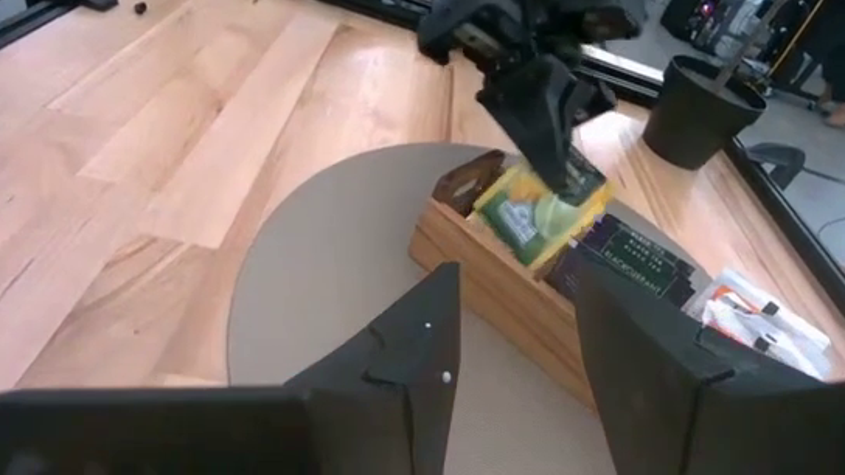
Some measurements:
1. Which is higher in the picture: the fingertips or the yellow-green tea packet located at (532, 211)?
the yellow-green tea packet located at (532, 211)
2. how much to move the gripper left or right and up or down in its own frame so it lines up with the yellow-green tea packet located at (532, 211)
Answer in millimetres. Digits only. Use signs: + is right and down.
[24, 67]
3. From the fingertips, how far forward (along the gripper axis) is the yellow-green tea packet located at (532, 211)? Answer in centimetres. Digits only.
20.7
